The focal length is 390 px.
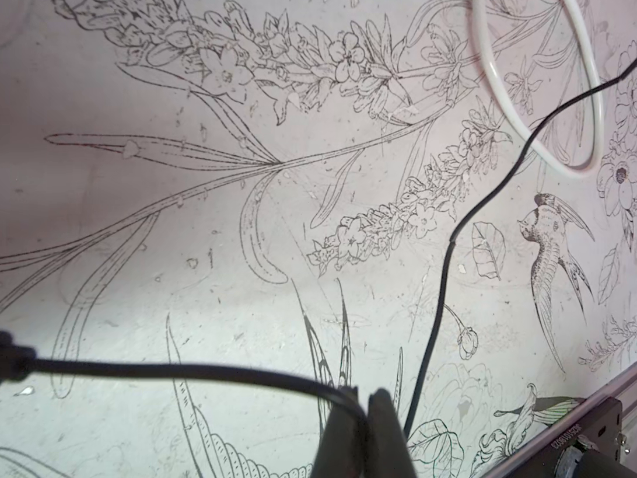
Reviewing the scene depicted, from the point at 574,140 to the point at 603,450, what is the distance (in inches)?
10.95

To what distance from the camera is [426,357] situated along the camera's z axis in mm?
245

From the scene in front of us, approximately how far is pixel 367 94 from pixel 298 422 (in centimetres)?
15.7

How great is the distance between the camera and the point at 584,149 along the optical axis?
1.017ft

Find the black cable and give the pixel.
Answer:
(186, 370)

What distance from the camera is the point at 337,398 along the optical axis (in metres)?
0.093

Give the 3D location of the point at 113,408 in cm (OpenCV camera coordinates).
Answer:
(-7.4, 5.7, 16.5)

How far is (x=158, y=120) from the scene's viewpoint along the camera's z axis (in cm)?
15.2

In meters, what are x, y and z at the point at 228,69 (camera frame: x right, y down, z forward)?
(-0.036, -0.066, 0.161)

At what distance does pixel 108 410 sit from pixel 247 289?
0.202 ft

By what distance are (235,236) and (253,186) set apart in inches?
0.84

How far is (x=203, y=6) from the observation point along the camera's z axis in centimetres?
15.2

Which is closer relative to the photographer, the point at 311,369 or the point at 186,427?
the point at 186,427

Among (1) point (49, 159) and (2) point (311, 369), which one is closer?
(1) point (49, 159)

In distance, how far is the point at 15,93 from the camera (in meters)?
0.132

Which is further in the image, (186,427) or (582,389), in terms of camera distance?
(582,389)

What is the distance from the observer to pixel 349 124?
192 millimetres

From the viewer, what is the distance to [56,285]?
0.485ft
